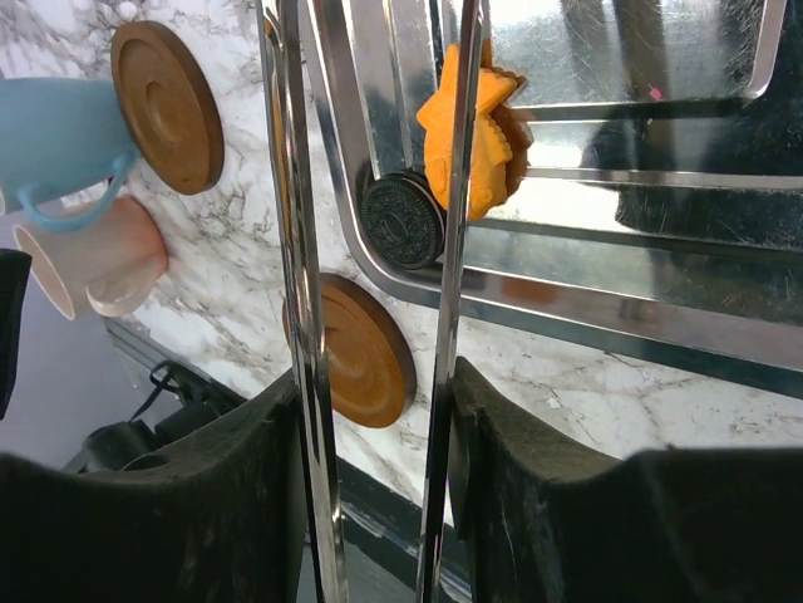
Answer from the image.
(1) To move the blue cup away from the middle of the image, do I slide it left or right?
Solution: left
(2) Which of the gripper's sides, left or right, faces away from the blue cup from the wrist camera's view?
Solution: right
